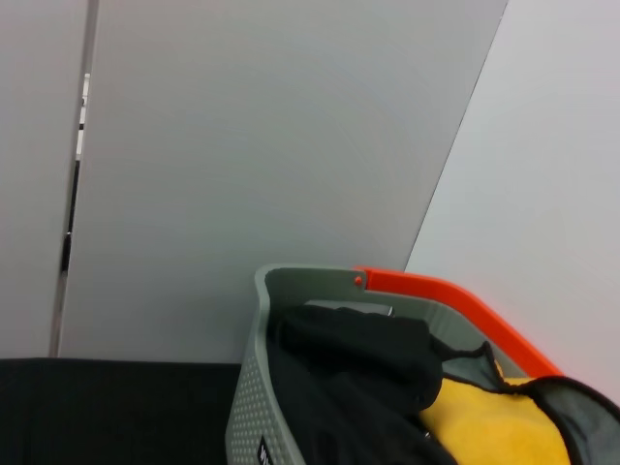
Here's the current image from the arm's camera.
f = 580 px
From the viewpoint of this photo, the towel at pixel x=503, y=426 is 19.7 inches away.
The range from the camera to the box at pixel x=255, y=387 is 20.5 inches.
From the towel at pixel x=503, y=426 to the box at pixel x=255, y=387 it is 8.4 inches.
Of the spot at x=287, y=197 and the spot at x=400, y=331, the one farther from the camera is the spot at x=287, y=197.
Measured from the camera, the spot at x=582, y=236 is 21.5 inches away.
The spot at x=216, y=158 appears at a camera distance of 24.7 inches.
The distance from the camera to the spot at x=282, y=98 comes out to 24.4 inches.
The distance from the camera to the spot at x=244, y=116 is 24.2 inches.
